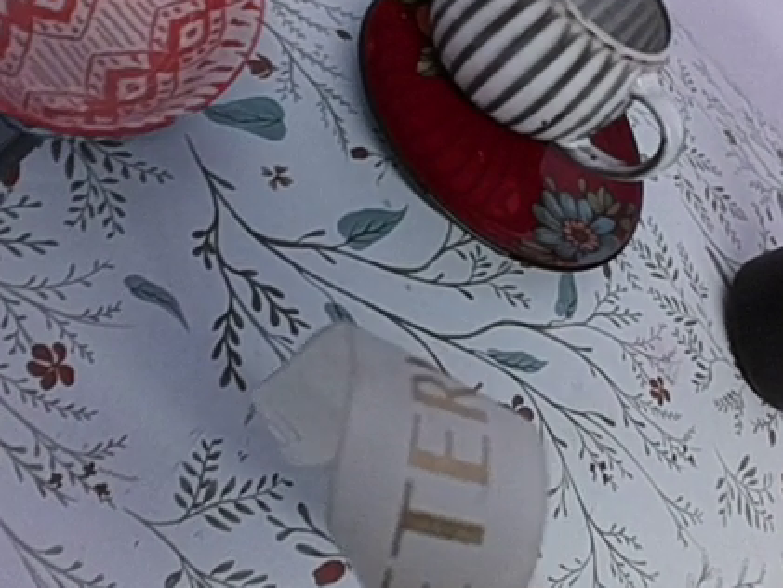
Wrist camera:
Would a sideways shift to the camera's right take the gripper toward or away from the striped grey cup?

Toward

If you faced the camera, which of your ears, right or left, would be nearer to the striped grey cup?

Left

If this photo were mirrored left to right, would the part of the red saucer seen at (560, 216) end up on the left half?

Yes

